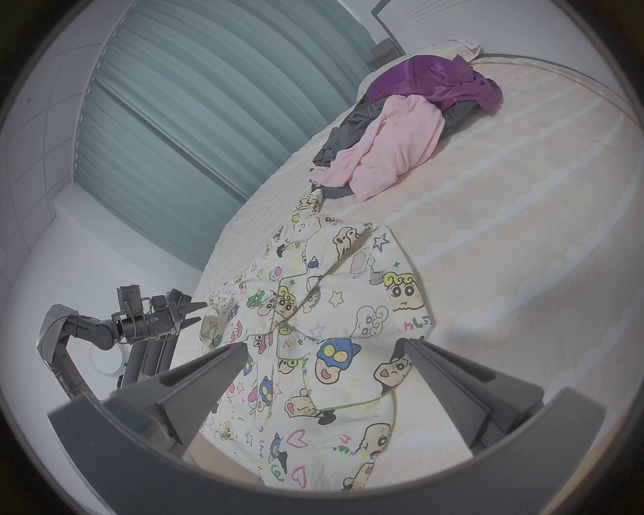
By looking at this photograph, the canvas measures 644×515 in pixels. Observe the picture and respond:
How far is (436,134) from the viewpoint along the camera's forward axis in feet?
0.66

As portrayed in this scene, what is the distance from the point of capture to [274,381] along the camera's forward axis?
0.659 ft

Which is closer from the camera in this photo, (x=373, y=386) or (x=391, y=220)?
(x=373, y=386)

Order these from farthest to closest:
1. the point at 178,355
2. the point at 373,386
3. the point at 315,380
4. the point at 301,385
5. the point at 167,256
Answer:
the point at 167,256 > the point at 178,355 > the point at 301,385 > the point at 315,380 > the point at 373,386

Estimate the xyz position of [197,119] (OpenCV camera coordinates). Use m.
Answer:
(-1.036, -1.162, 1.015)

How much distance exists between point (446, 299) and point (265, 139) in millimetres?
1619

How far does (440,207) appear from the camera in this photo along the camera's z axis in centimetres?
17.8

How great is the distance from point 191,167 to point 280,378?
1.91 meters

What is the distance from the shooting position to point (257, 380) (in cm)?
22.4

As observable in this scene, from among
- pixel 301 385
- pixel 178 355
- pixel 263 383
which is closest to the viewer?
pixel 301 385

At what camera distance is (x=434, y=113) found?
191mm

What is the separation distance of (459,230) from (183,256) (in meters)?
2.90

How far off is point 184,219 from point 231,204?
2.259 feet

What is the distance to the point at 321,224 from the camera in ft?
0.94

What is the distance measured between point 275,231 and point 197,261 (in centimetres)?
240.6

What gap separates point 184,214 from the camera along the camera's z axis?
1.64 metres

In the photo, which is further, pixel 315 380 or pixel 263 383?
pixel 263 383

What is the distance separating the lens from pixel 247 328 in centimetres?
30.8

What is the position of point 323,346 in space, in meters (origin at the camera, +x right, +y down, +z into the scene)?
(0.003, 0.089, 0.163)

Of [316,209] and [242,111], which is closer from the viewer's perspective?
[316,209]

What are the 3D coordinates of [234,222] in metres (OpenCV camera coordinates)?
(-0.651, -0.271, 1.213)

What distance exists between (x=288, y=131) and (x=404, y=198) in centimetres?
142.5

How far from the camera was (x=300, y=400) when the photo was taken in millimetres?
149
